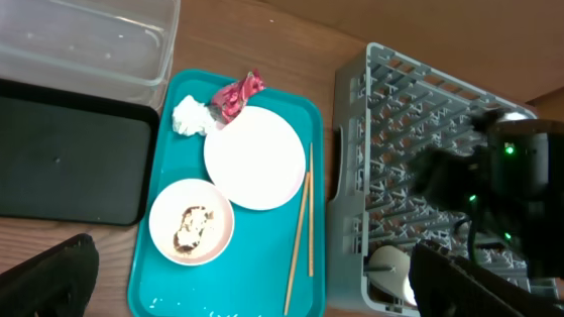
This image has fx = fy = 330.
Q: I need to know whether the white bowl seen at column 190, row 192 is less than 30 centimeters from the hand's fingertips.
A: no
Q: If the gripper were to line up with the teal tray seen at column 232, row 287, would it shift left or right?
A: left
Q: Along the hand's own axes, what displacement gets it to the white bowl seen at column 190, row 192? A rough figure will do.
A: 10 centimeters to the left; 22 centimeters down; 33 centimeters forward
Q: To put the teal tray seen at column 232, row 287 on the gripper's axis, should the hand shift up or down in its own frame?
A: down
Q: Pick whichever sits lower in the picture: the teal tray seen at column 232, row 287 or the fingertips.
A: the teal tray seen at column 232, row 287
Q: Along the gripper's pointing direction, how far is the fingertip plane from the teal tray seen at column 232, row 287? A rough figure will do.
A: 27 centimeters
